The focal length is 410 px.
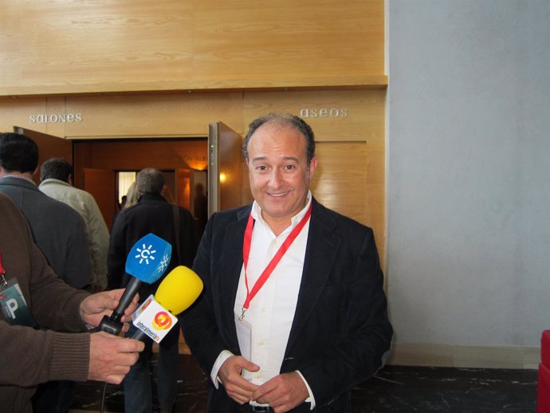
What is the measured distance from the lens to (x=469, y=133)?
4012mm

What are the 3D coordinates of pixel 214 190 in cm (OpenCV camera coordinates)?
(-51, -13, 348)

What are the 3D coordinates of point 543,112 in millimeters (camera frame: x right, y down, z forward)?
(2578, -908, 3941)

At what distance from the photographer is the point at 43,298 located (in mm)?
1364

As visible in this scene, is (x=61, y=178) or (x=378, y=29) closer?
(x=61, y=178)

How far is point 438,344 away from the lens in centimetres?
405

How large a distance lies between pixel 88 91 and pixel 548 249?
16.2 feet

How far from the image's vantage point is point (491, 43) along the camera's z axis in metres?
3.97

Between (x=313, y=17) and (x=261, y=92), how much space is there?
963 mm

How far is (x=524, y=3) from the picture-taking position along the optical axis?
3939 millimetres

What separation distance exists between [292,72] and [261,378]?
3672 mm

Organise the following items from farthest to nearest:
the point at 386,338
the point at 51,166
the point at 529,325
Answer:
the point at 529,325 → the point at 51,166 → the point at 386,338

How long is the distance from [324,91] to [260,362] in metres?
3.55

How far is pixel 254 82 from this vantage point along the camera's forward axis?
429cm

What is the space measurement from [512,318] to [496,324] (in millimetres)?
157

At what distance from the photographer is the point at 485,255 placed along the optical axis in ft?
13.2

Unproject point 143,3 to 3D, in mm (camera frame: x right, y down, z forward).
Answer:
(-1455, -2251, 4551)

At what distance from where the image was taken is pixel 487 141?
4000mm

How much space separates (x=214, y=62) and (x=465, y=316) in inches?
146

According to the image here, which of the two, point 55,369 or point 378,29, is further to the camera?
point 378,29

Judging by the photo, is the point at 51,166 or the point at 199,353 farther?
the point at 51,166

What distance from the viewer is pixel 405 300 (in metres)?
4.09

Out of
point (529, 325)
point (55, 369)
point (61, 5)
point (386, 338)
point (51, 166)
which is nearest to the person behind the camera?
point (55, 369)
